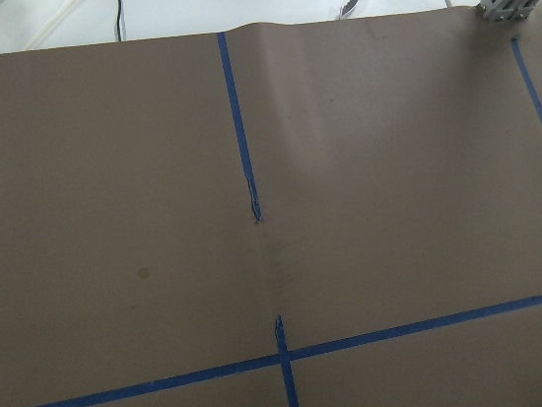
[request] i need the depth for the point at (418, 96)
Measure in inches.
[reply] 23.1 inches
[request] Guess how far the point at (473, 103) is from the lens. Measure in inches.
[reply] 23.2 inches
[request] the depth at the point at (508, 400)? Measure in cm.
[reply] 48.6 centimeters
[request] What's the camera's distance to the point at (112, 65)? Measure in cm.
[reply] 55.7 centimeters
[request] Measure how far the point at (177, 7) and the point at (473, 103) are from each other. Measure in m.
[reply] 0.462 meters
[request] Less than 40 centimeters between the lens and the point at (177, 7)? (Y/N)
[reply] N
